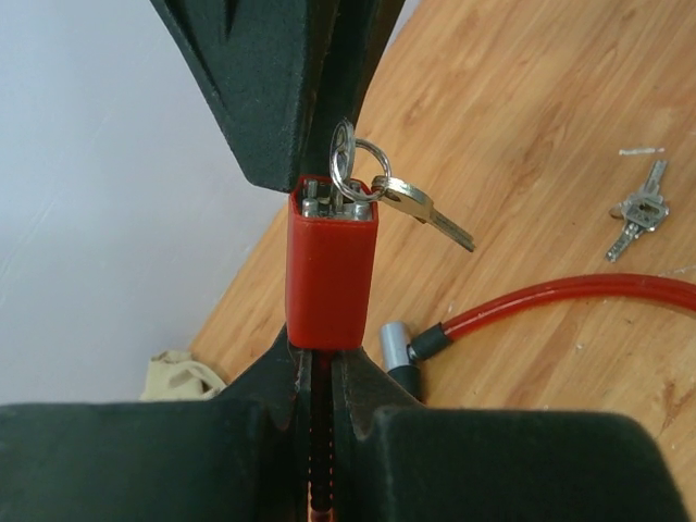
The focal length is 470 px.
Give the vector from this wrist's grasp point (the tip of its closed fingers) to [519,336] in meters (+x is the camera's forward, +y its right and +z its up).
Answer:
(0.151, 0.115, -0.028)

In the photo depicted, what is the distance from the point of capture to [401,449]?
0.03 metres

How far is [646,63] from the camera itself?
33.3cm

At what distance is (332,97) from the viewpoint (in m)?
0.11

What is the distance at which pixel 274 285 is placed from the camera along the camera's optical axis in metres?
0.55

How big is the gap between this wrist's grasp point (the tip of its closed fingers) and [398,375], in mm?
188

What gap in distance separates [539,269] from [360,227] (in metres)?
0.25

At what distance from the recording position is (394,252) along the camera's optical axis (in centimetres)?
42.6

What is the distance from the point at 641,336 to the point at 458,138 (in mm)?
249

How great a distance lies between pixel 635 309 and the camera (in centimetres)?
25.9

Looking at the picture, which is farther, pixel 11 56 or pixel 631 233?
pixel 11 56

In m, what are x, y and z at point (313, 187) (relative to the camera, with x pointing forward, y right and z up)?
(0.099, -0.007, 0.015)

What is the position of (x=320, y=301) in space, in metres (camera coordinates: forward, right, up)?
(0.098, -0.006, -0.009)

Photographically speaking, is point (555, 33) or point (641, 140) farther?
point (555, 33)

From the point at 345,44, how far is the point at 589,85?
317 mm

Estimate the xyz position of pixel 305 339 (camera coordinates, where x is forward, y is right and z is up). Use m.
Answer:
(0.102, -0.009, -0.017)

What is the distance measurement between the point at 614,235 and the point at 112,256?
52.2 cm

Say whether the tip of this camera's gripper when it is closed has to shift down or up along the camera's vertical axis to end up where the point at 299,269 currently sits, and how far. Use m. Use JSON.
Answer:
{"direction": "up", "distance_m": 0.018}

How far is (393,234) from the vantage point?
1.445ft

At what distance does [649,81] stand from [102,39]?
504 mm

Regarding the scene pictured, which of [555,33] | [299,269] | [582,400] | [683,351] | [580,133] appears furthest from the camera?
[555,33]

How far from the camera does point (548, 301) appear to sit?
295 millimetres

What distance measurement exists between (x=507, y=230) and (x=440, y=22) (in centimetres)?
34.6

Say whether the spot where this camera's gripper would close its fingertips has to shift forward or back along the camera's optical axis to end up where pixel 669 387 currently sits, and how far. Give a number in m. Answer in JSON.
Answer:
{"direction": "forward", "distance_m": 0.082}

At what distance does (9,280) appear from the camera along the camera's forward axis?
1.676 feet

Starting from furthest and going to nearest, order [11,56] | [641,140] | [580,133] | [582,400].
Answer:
[11,56] → [580,133] → [641,140] → [582,400]

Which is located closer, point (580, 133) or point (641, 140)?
point (641, 140)
